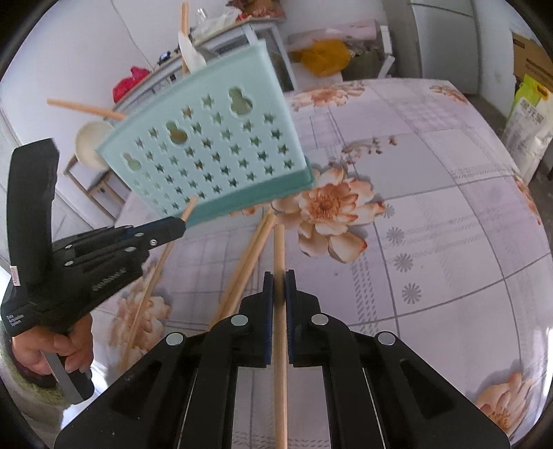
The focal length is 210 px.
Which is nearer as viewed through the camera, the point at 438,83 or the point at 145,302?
the point at 145,302

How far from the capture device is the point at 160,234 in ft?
0.493

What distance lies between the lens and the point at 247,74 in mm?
116

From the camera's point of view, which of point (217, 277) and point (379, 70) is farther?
point (379, 70)

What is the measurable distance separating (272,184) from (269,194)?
0.013m

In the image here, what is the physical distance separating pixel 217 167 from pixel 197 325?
0.460 feet

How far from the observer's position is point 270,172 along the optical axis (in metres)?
0.190

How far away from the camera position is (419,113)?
23.1 cm

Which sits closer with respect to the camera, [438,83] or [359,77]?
[438,83]

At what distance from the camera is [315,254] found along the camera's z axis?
16.3 centimetres

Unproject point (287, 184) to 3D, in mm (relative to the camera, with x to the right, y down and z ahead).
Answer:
(4, -41, 202)

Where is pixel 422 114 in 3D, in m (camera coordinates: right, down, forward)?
(0.203, -0.165, 0.228)

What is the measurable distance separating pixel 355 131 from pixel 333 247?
171 millimetres

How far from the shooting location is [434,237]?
13.5cm

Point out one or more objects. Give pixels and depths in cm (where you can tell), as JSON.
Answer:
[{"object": "flowered cloth", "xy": [431, 214], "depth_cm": 14.5}, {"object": "white side table", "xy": [241, 31]}]

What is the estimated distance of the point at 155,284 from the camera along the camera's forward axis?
0.196m

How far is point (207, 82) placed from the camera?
0.117 meters

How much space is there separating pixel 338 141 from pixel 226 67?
0.168 metres
